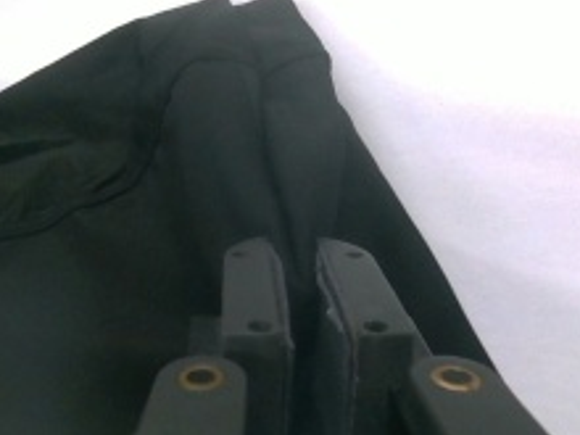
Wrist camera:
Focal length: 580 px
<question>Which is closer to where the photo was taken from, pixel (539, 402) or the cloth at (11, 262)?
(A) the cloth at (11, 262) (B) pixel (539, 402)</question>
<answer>(B)</answer>
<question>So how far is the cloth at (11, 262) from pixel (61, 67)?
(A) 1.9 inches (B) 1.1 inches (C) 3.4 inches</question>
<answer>(C)</answer>
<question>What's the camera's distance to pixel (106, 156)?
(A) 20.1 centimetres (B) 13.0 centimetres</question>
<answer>(A)</answer>
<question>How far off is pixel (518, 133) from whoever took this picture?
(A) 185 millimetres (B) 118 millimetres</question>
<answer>(A)</answer>
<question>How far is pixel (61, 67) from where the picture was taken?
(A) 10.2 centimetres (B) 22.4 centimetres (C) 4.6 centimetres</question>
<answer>(B)</answer>
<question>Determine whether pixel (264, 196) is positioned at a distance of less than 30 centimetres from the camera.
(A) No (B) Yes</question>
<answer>(B)</answer>
